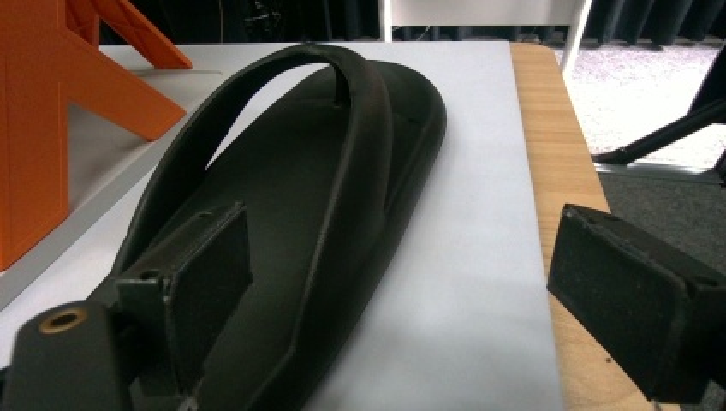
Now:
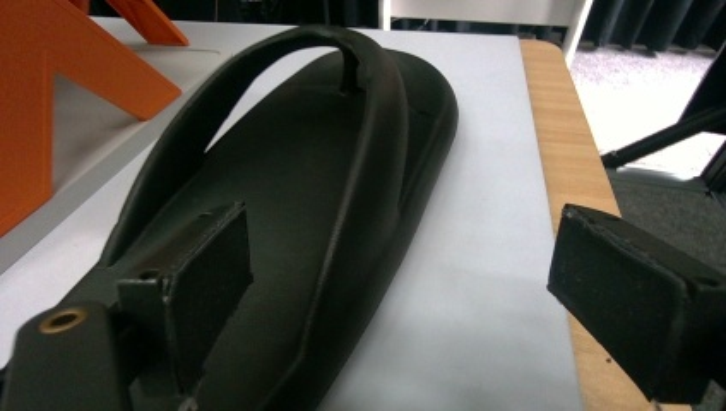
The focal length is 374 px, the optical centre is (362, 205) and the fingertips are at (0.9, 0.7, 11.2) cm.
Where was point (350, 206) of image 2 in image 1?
[335, 211]
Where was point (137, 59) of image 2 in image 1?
[143, 83]
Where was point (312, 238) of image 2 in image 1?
[304, 244]
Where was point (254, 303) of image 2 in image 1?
[251, 305]
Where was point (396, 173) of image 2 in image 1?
[380, 179]
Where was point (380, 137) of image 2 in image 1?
[363, 146]
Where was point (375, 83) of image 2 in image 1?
[359, 95]
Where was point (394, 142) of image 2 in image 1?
[378, 150]
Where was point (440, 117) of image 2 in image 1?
[428, 123]
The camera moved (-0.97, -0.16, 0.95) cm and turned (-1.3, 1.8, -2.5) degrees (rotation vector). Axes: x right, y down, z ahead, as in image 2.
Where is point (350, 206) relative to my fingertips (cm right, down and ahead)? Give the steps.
Match in image 1: (335, 211)
Lens distortion: small
With the camera's turn undone = (335, 211) rotated by (1.3, -1.8, 2.5) degrees = (323, 201)
Disparity in x = 323 - 350 = -27 px
Pixels from centre = 323 - 362 = -39 px
Depth = (focal length · move right - pixels from centre · move ahead) / disparity = (374 · (-0.97) - (-39) · 0.95) / (-27) = (-362.78 - (-37.05)) / (-27) = -325.73 / (-27) = 12.1 cm
Right of the camera = (x - centre x) · depth / focal length = (350 - 362) · 12.1 / 374 = -0.4 cm
Down from the camera = (y - centre y) · depth / focal length = (206 - 205) · 12.1 / 374 = 0.0 cm
Offset = (right, down, depth) - fingertips = (-0.4, 0.0, 12.1) - (0.9, 0.7, 11.2) = (-1.3, -0.7, 0.9) cm
Is that point where the fingertips would close? maybe
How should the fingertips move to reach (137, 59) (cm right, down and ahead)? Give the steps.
Match in image 1: (143, 83)
Lens distortion: small
With the camera's turn undone = (143, 83) rotated by (1.3, -1.8, 2.5) degrees = (131, 61)
Disparity in x = 131 - 137 = -6 px, too small to triangulate
Depth by eye ≈ 21.0 cm
Right of the camera ≈ -12.8 cm
Down from the camera ≈ -8.3 cm
Offset = (right, down, depth) - fingertips = (-12.8, -8.3, 21.0) - (0.9, 0.7, 11.2) = (-13.7, -9.0, 9.8) cm
Is that point where the fingertips would close? no
